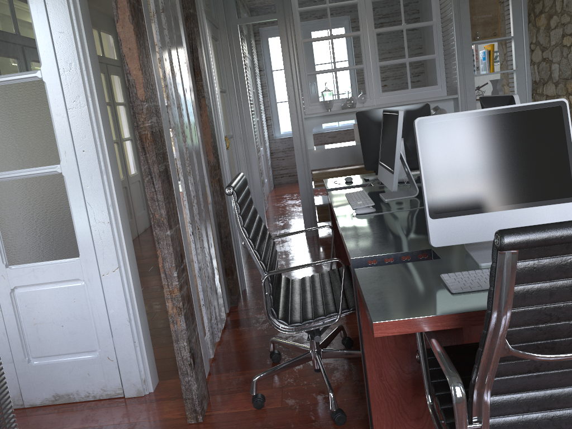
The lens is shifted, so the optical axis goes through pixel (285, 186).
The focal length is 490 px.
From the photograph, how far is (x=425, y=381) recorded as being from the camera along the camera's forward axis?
1.41 meters

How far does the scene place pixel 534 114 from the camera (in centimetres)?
157

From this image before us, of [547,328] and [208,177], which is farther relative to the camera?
[208,177]

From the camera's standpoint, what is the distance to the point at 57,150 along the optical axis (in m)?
2.28

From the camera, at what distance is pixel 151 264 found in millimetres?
4749

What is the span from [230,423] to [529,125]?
168cm

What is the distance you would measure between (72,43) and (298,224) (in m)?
3.71

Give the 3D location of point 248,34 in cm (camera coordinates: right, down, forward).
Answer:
(-58, -235, 766)

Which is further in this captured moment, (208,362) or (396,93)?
(396,93)

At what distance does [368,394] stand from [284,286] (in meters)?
0.68

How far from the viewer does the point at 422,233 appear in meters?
1.99

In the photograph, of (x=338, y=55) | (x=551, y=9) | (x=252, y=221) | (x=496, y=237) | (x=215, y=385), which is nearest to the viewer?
(x=496, y=237)

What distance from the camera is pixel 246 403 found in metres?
2.27

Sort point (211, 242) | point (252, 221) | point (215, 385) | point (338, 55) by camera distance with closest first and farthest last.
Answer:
point (252, 221), point (215, 385), point (211, 242), point (338, 55)

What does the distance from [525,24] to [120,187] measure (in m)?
4.04

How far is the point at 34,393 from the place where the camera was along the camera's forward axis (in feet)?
8.10

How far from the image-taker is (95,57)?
2.28m

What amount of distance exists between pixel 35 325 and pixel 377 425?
1.70m

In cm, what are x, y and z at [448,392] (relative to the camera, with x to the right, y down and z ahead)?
(46, 58, 140)

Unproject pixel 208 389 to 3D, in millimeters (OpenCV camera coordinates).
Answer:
(-381, 995, 2433)

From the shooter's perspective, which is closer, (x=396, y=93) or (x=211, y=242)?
(x=211, y=242)

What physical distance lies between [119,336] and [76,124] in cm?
103

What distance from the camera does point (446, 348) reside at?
1.58m
